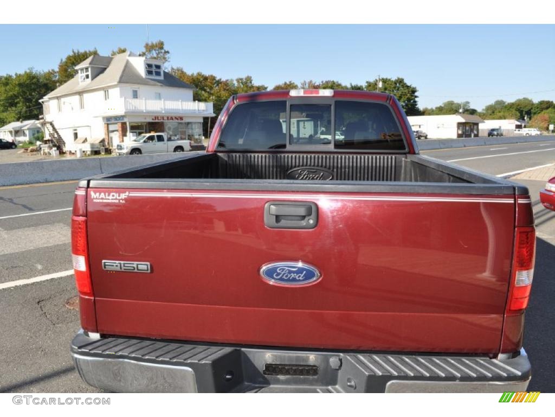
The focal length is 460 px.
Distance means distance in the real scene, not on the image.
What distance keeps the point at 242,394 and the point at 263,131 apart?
2.85 meters

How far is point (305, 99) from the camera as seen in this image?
177 inches

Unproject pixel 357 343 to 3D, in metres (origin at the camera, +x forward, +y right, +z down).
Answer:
(2.20, 0.39, 0.65)

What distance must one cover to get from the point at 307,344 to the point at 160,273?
0.80 m

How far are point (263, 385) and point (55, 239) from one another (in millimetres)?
5931

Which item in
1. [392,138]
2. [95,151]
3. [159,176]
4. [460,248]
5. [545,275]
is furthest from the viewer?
[95,151]

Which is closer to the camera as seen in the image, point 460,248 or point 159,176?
point 460,248

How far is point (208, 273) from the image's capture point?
221 cm

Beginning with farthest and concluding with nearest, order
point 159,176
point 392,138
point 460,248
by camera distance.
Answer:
point 392,138 > point 159,176 > point 460,248

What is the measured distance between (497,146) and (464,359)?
130 ft

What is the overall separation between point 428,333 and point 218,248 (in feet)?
3.49

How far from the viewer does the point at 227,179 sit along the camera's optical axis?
2207 mm

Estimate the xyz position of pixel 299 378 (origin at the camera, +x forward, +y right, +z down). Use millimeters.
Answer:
(2258, 108, 836)

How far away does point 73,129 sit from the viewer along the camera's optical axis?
4834 cm

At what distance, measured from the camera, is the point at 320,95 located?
4.52 metres

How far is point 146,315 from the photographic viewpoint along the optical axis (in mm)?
2318

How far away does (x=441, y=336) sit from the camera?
2135mm

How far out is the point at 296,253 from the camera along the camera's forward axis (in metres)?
2.10

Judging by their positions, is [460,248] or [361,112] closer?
[460,248]

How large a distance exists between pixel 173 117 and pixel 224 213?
45.6m

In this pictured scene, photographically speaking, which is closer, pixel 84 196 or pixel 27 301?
pixel 84 196

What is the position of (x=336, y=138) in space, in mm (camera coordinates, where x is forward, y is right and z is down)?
(4488, 577, -689)

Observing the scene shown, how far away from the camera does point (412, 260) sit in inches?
80.7
